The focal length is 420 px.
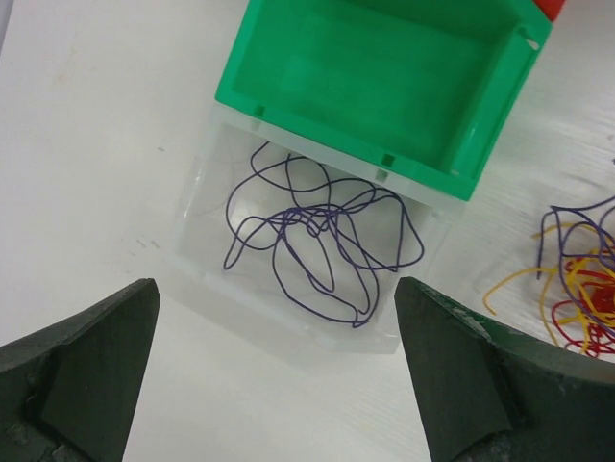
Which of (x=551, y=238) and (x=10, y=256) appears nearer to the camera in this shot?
(x=551, y=238)

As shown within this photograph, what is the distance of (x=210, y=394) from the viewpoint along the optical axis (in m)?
0.39

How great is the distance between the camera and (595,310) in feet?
0.87

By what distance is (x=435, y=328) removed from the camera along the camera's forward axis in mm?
114

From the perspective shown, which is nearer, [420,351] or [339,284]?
[420,351]

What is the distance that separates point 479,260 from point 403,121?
0.390ft

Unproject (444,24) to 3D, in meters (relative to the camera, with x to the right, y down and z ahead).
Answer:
(0.096, -0.146, 0.299)

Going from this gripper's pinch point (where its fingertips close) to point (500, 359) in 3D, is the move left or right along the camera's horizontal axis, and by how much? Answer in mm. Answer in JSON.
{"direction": "right", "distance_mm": 49}

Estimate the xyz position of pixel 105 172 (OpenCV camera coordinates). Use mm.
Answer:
(-201, -58, 398)

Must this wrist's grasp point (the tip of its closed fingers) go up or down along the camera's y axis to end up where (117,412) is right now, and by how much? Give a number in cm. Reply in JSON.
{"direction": "down", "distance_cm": 3.0}

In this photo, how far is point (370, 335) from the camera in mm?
294

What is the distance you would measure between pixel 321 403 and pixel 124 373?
27.6 cm

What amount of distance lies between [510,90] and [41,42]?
0.44 m

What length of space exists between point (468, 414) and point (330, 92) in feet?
0.93

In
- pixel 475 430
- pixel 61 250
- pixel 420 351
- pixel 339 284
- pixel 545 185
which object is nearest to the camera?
pixel 475 430

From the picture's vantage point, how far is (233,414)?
0.38 metres

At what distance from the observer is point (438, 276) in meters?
0.33

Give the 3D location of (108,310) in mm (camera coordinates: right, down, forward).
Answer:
(-52, 21, 105)

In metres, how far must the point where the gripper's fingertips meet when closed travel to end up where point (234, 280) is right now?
0.16

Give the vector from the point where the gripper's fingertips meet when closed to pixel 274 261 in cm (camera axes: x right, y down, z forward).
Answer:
(-1.8, 0.7, 20.8)

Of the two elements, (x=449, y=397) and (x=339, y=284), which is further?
(x=339, y=284)

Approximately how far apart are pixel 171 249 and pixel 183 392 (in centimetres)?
17.5

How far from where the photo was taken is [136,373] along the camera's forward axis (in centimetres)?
12.2

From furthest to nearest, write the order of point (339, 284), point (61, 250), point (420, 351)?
point (61, 250) → point (339, 284) → point (420, 351)

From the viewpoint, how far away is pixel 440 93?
0.31 meters

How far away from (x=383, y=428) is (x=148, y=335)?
274 mm

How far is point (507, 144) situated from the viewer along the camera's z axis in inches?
12.03
